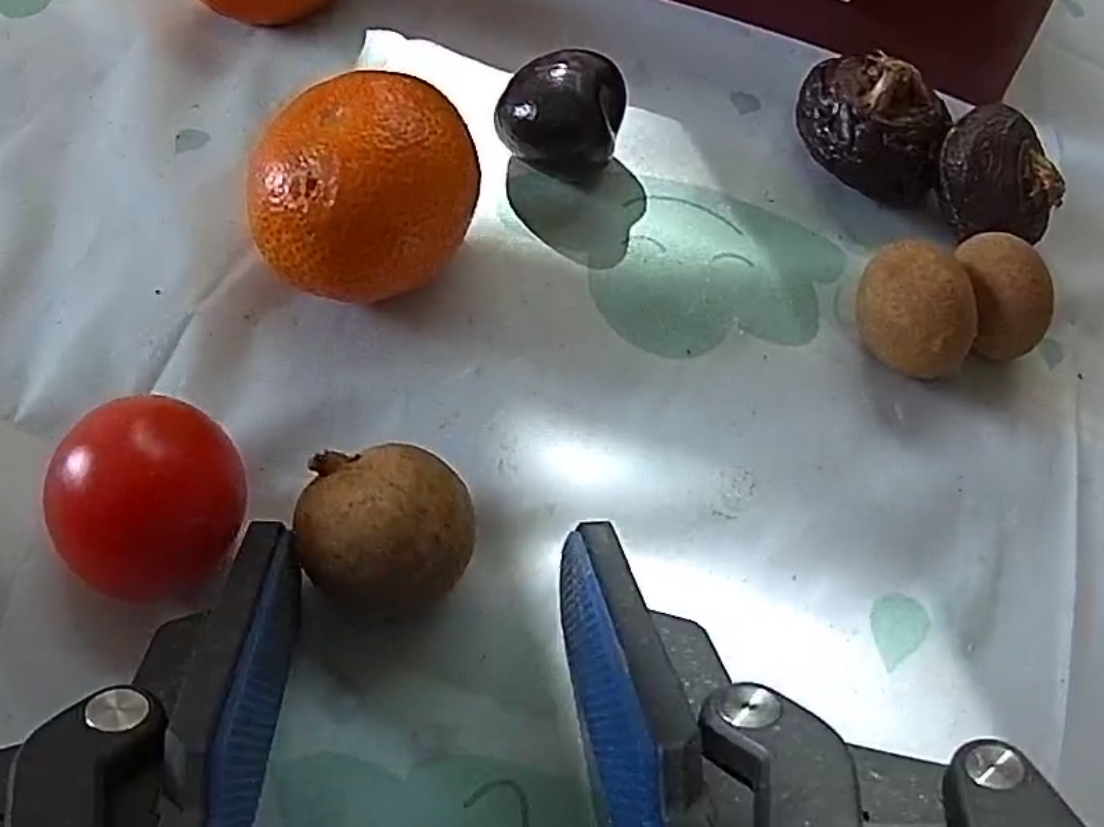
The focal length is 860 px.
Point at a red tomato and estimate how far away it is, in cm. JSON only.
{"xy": [143, 499], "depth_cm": 11.0}
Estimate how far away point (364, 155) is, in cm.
13.1
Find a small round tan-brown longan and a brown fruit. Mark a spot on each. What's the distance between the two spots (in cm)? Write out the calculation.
Small round tan-brown longan: pixel (912, 299), depth ≈ 13.3 cm
Brown fruit: pixel (381, 524), depth ≈ 10.7 cm
Difference in the image plane ≈ 9.6 cm
Depth difference = 13.3 − 10.7 = 2.6 cm
Straight-line distance = √(difference in the image plane² + depth difference²) = √(9.6² + 2.6²) = 9.9 cm
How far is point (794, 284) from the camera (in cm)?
15.6
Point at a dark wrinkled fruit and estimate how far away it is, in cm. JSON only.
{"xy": [873, 125], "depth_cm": 15.6}
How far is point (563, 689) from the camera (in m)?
0.117
